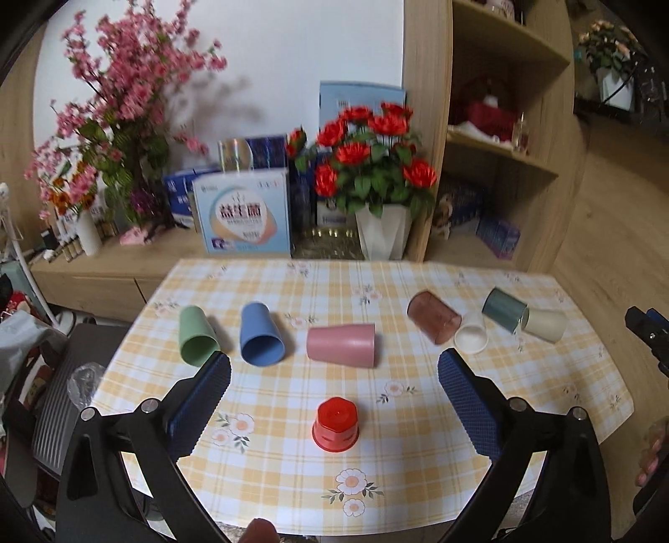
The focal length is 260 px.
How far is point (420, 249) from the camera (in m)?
0.64
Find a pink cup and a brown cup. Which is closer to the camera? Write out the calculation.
Pink cup: pixel (347, 346), depth ≈ 37.5 cm
Brown cup: pixel (437, 321), depth ≈ 42.1 cm
Depths: 37.5 < 42.1
Closer: pink cup
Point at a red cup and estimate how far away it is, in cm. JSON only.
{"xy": [335, 432], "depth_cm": 25.5}
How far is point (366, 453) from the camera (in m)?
0.29
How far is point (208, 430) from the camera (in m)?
0.29
